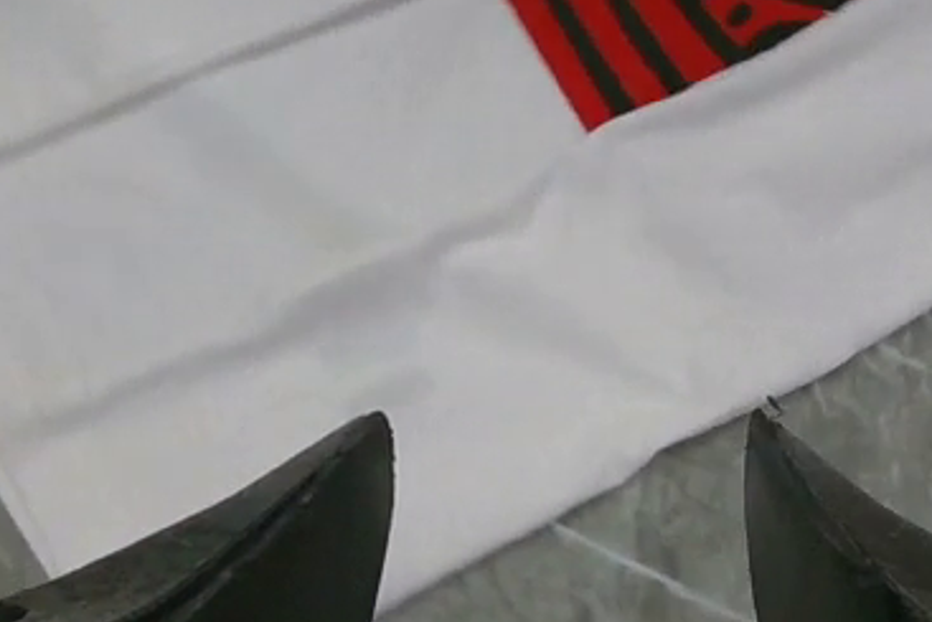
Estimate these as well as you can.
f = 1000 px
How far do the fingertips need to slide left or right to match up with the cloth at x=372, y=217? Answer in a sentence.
Seen from the wrist camera, the cloth at x=372, y=217 is offset from the fingertips by 6.8 cm to the left.

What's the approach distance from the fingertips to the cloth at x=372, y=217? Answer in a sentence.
Looking down the gripper's axis, the fingertips are behind the cloth at x=372, y=217 by 14.8 cm.

